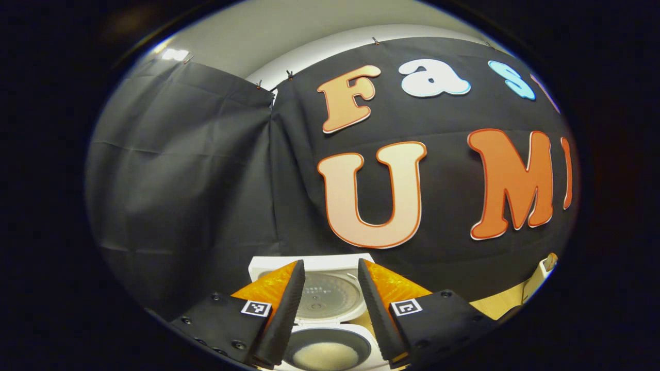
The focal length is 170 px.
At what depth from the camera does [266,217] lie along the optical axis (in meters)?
0.641

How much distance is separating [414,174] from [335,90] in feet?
1.668

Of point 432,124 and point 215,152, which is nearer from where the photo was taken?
point 432,124

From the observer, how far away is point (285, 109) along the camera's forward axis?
780mm

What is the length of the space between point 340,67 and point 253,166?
67.5 cm

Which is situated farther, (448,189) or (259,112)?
(259,112)

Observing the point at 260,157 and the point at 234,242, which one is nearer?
the point at 234,242

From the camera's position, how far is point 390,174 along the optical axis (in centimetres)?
40.9

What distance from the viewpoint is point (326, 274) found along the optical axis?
0.253 m

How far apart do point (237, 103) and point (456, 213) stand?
3.459 ft

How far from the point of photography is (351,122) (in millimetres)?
503

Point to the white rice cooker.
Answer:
(330, 335)

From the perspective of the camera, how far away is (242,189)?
60.1 centimetres

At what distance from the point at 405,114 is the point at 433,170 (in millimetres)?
200

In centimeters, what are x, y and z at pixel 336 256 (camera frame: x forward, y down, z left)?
(27.9, 14.3, -1.4)

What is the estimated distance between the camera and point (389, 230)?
39.3 cm

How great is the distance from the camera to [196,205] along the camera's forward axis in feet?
1.400

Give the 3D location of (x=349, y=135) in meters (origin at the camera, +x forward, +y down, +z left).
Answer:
(0.501, -0.191, -0.064)
